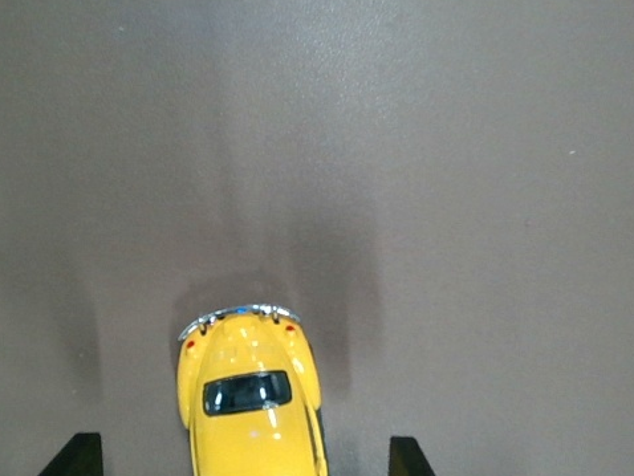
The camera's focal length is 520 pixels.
Range to the glossy yellow beetle car near (261, 475)? Use centimeters. Round it. Don't use digits.
Fourteen centimetres.
Is the gap between the camera and the spot at (517, 263) smaller than 9 centimetres?
Nope.
What is the distance between the camera and the spot at (165, 289)? Use centimeters. Round it. Don't use digits.
Seventeen centimetres.
What's the distance from my viewpoint to the spot at (234, 459)? Use centimeters. Round it. Don't use digits.
Fourteen centimetres.
Range to the spot at (311, 180)? Use centimeters. Round it. Don't use digits.
Eighteen centimetres.
Give me the range from the camera to the spot at (207, 395). Use centimeters. Round it. Don't use digits.
Fifteen centimetres.
